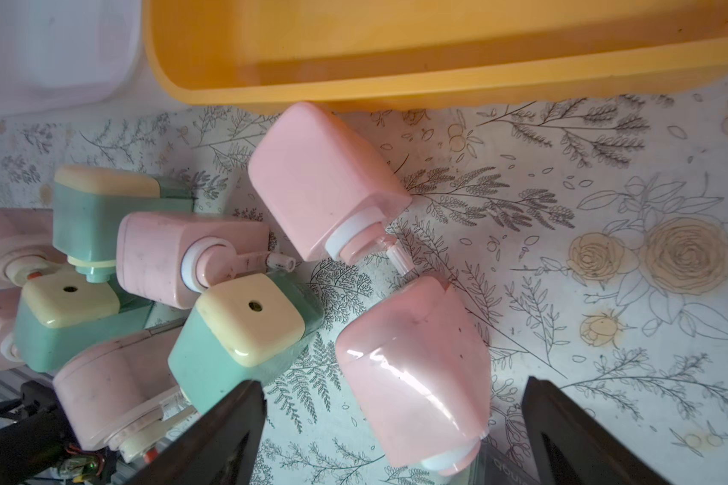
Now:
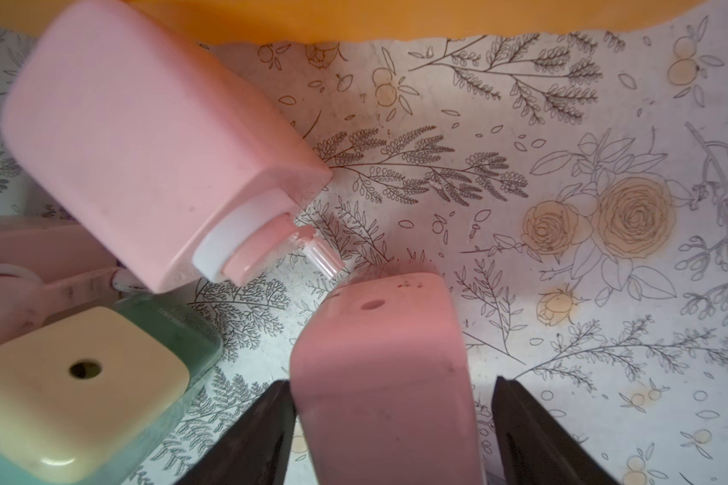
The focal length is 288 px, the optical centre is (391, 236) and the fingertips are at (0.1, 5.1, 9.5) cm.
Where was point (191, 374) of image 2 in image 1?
[305, 326]
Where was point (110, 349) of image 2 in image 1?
[266, 298]
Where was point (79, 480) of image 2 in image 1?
[249, 366]
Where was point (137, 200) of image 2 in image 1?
[303, 207]
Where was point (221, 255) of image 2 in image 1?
[340, 243]
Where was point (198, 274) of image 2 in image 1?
[326, 254]
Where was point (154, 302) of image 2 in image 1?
[287, 278]
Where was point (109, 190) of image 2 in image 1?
[290, 201]
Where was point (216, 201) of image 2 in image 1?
[343, 210]
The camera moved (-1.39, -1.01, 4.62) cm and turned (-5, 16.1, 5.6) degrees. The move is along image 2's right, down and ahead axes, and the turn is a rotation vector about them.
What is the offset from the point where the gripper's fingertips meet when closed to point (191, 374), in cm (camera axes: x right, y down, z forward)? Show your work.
Match in image 1: (305, 326)
Lens distortion: small
With the camera's turn undone = (305, 326) rotated by (5, -16.1, -5.6) degrees = (220, 322)
Parallax in y = 322 − 374 = -52 px
Pixels from centre = 322 − 236 = 86 px
Depth = (focal length × move down − pixels from centre × move ahead) / parallax = (288 × (-1.01) − 86 × 4.62) / (-52) = (-290.88 − 397.32) / (-52) = -688.2 / (-52) = 13.2 cm
Right of the camera ≈ -9.2 cm
Down from the camera ≈ 5.9 cm
From the fingertips = (right, down, depth) − fingertips = (-9.2, 5.9, 13.2) − (0.1, 5.1, 9.5) = (-9.3, 0.8, 3.7) cm
Between the fingers? no
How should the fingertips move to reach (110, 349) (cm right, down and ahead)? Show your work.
Match in image 1: (266, 298)
Lens distortion: small
With the camera's turn undone = (266, 298) rotated by (5, -16.1, -5.6) degrees = (164, 299)
Parallax in x = 164 − 110 = 54 px
Pixels from centre = 164 − 391 = -227 px
Depth = (focal length × move right − pixels from centre × move ahead) / parallax = (288 × (-1.39) − (-227) × 4.62) / 54 = (-400.32 − (-1048.74)) / 54 = 648.42 / 54 = 12.0 cm
Right of the camera ≈ -11.7 cm
Down from the camera ≈ 4.4 cm
From the fingertips = (right, down, depth) − fingertips = (-11.7, 4.4, 12.0) − (0.1, 5.1, 9.5) = (-11.8, -0.7, 2.5) cm
Between the fingers? no
